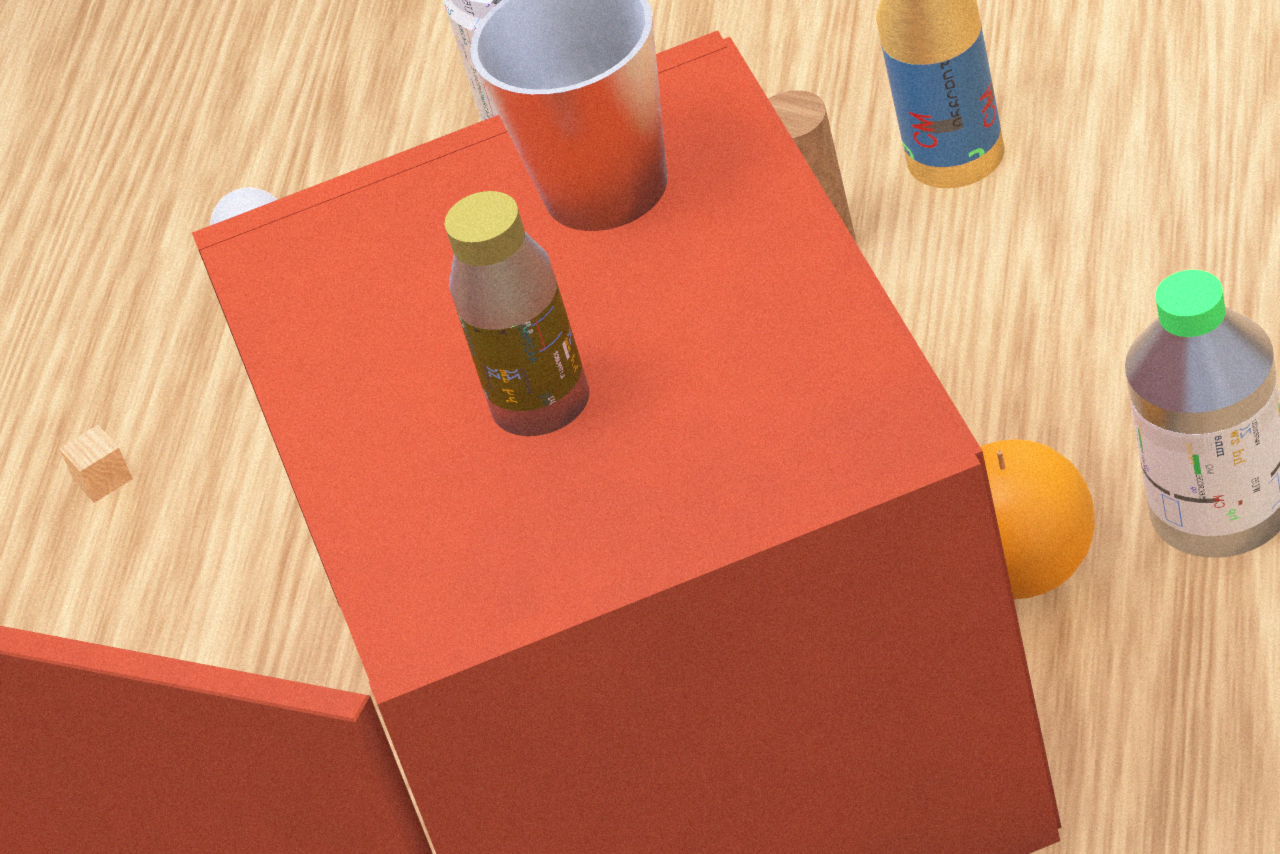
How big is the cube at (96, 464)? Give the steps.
Actual span ≈ 3.3 cm
Edge pixels: (79, 436), (112, 490)
Apparent span = √((112 − 79)² + (490 − 436)²) = 63 px
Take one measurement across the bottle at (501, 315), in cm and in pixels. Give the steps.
Actual span ≈ 4.2 cm
Edge pixels: (463, 328), (561, 297)
Apparent span = √((561 − 463)² + (328 − 297)²) = 103 px
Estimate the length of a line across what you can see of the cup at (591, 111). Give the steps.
Actual span ≈ 6.9 cm
Edge pixels: (502, 120), (660, 105)
Apparent span = √((660 − 502)² + (120 − 105)²) = 159 px
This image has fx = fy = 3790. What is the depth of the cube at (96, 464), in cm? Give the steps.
Distance from the camera = focal length × actual span ÷ apparent span = 3790 × 3.3 ÷ 63 = 198.5 cm
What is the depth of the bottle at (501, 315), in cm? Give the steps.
Distance from the camera = focal length × actual span ÷ apparent span = 3790 × 4.2 ÷ 103 = 154.5 cm
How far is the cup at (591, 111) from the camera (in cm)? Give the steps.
Distance from the camera = focal length × actual span ÷ apparent span = 3790 × 6.9 ÷ 159 = 164.5 cm
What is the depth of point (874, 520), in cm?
150.5
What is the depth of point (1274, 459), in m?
1.740
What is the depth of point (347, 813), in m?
1.531
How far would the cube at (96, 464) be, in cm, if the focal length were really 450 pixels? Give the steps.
Distance from the camera = focal length × actual span ÷ apparent span = 450 × 3.3 ÷ 63 = 23.6 cm
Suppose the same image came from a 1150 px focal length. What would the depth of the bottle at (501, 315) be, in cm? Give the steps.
Distance from the camera = focal length × actual span ÷ apparent span = 1150 × 4.2 ÷ 103 = 46.9 cm
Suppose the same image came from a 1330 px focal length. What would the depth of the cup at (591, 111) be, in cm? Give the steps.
Distance from the camera = focal length × actual span ÷ apparent span = 1330 × 6.9 ÷ 159 = 57.7 cm
